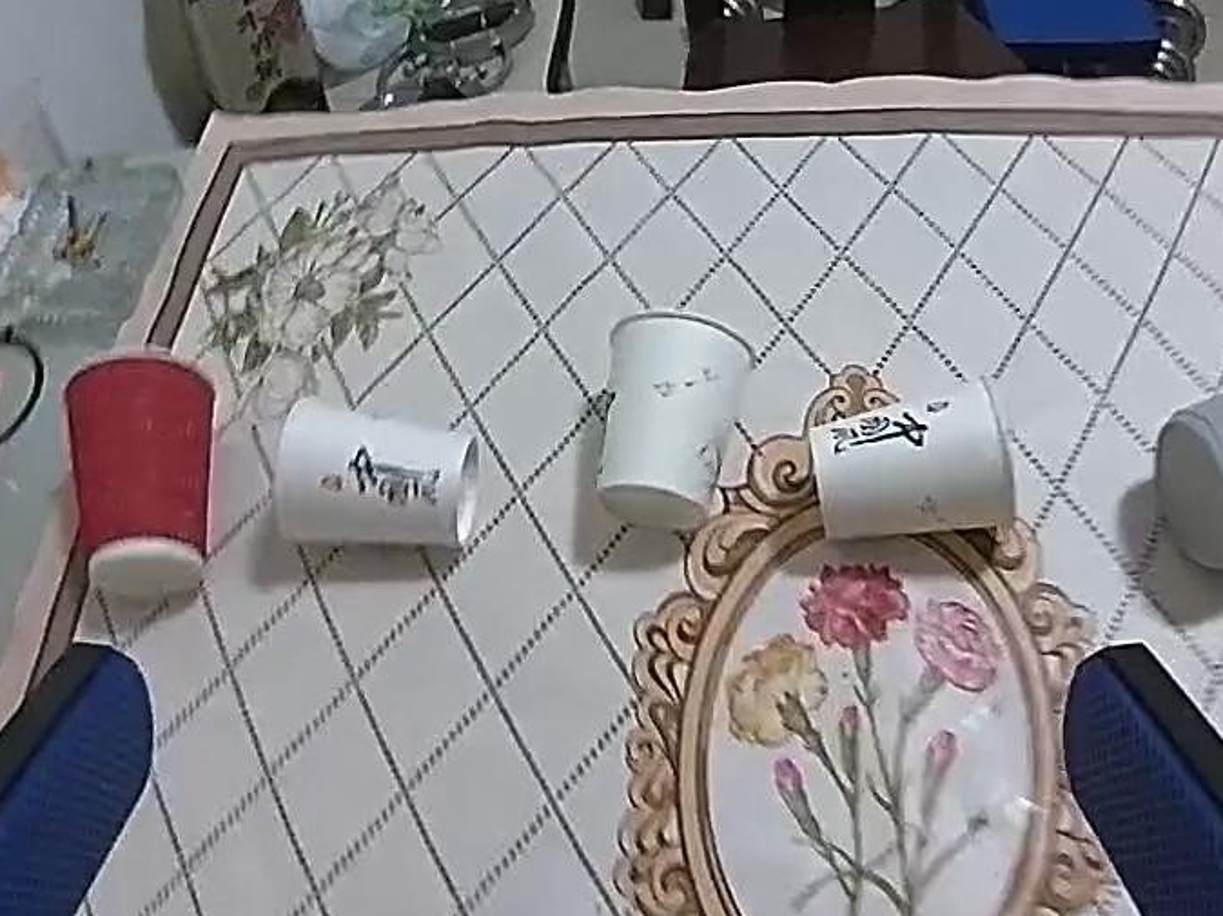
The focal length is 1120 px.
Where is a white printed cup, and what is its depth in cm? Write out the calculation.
Pixel: (343, 483)
Edge pixels: (274, 470), (476, 482)
Size in pixels = √((476 − 274)² + (482 − 470)²) = 202 px
Real size ≈ 9.5 cm
Distance = focal length × real size ÷ size in pixels = 1120 × 9.5 ÷ 202 = 52.7 cm
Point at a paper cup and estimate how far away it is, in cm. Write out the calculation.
Pixel: (677, 367)
Edge pixels: (660, 529), (687, 315)
Size in pixels = √((687 − 660)² + (529 − 315)²) = 216 px
Real size ≈ 10.0 cm
Distance = focal length × real size ÷ size in pixels = 1120 × 10.0 ÷ 216 = 51.9 cm
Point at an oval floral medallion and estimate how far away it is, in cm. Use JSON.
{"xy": [859, 851], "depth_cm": 41.4}
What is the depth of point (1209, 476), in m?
0.435
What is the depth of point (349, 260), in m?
0.670
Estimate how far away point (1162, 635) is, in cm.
45.2
